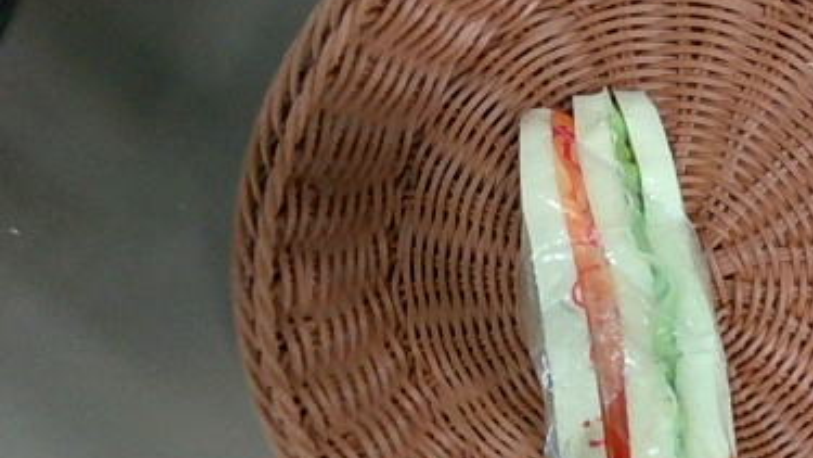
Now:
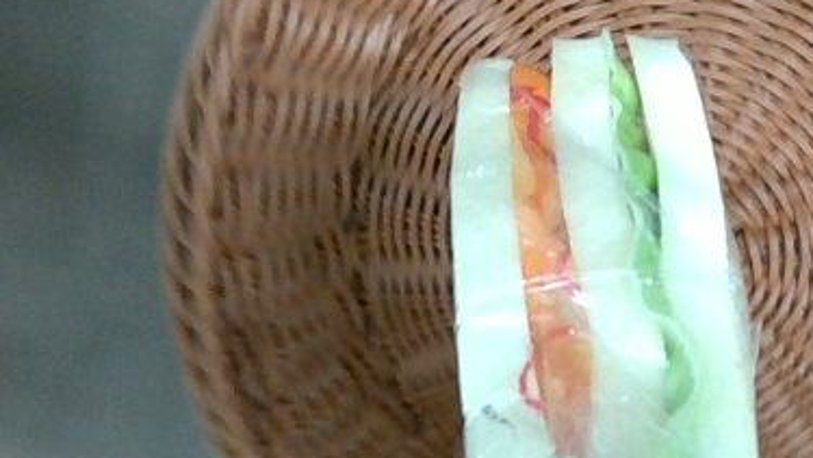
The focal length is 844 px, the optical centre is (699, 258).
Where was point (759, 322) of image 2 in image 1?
[727, 354]
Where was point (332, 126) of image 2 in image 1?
[411, 96]
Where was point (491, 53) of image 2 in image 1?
[563, 70]
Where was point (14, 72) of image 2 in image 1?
out of view
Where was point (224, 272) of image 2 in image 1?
[290, 196]
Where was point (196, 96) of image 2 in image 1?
[312, 45]
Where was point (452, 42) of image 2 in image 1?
[532, 52]
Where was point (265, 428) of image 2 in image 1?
[286, 337]
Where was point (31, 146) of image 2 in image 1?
[137, 36]
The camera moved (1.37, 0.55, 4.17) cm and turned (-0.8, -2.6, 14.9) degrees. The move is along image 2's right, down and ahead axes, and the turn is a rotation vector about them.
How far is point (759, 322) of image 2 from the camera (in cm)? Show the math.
Match in image 1: (727, 354)
Lens distortion: small
Without the rotation = (727, 354) rotated by (0.8, 2.6, -14.9) degrees = (787, 327)
Parallax in x = 787 - 759 = 28 px
Pixels from centre = 787 - 699 = 88 px
Depth = (focal length × move right - pixels from centre × move ahead) / parallax = (844 × 1.37 - 88 × 4.17) / 28 = (1156.28 - 366.96) / 28 = 789.32 / 28 = 28.2 cm
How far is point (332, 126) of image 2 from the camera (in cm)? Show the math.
Match in image 1: (411, 96)
Lens distortion: small
Without the rotation = (411, 96) rotated by (0.8, 2.6, -14.9) degrees = (419, 160)
Parallax in x = 419 - 332 = 87 px
Pixels from centre = 419 - 699 = -280 px
Depth = (focal length × move right - pixels from centre × move ahead) / parallax = (844 × 1.37 - (-280) × 4.17) / 87 = (1156.28 - (-1167.6)) / 87 = 2323.88 / 87 = 26.7 cm
